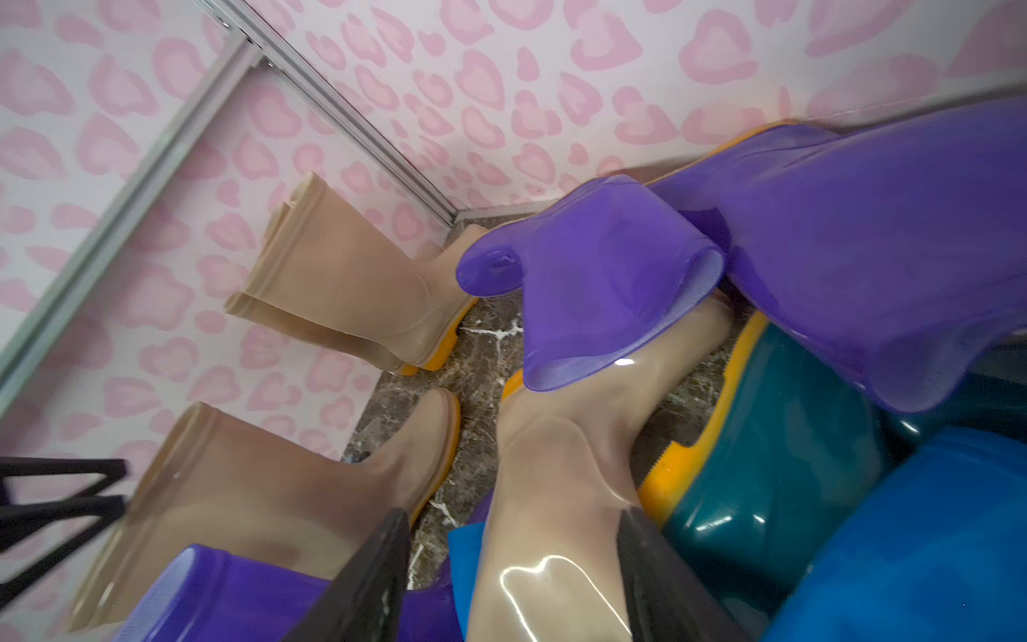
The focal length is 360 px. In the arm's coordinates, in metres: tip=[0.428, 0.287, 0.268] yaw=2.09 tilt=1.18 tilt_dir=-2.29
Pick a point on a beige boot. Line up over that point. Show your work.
Beige boot: pixel (551, 585)
Where the gripper would land: (708, 564)
Error right in the picture ≈ -0.081 m
Error up in the picture ≈ -0.011 m
Picture right, in the arm's axes = (cos(yaw), sin(yaw)) = (cos(2.09), sin(2.09)) = (-0.496, 0.868)
Picture up, in the arm's axes = (-sin(yaw), cos(yaw)) = (-0.868, -0.496)
Move = error right × picture right + error up × picture up = -0.081 × (-0.496, 0.868) + (-0.011) × (-0.868, -0.496) = (0.050, -0.065) m
Goal = tip + move = (0.428, 0.287) + (0.050, -0.065) = (0.478, 0.222) m
Length of the move = √(0.050² + (-0.065)²) = 0.082 m
Lined up before moving (within 0.02 m)? 0.082 ≥ 0.02, so no
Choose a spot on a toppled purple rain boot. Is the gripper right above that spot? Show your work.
Toppled purple rain boot: pixel (611, 264)
Where the gripper would land: (708, 564)
Error right in the picture ≈ -0.008 m
Error up in the picture ≈ 0.207 m
Picture right, in the arm's axes = (cos(yaw), sin(yaw)) = (cos(2.09), sin(2.09)) = (-0.496, 0.868)
Picture up, in the arm's axes = (-sin(yaw), cos(yaw)) = (-0.868, -0.496)
Move = error right × picture right + error up × picture up = -0.008 × (-0.496, 0.868) + 0.207 × (-0.868, -0.496) = (-0.176, -0.110) m
Goal = tip + move = (0.428, 0.287) + (-0.176, -0.110) = (0.252, 0.177) m
Length of the move = √((-0.176)² + (-0.110)²) = 0.208 m
Lined up (within 0.02 m)? 0.208 ≥ 0.02, so no
